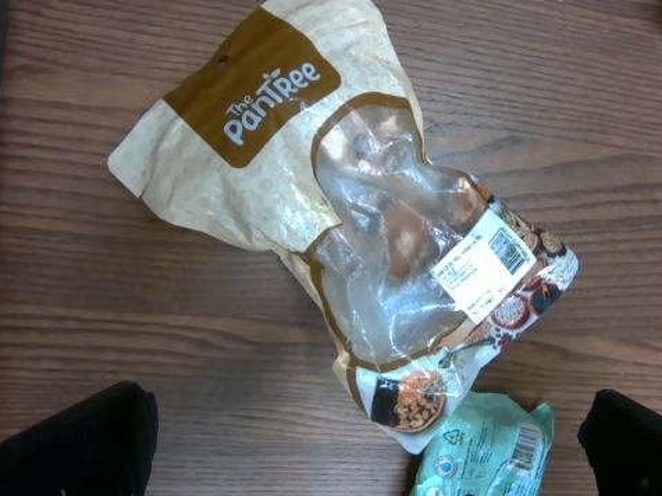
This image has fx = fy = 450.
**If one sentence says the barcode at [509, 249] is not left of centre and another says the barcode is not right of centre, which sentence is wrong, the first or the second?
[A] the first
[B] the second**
[B]

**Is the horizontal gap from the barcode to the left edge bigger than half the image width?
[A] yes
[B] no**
[A]

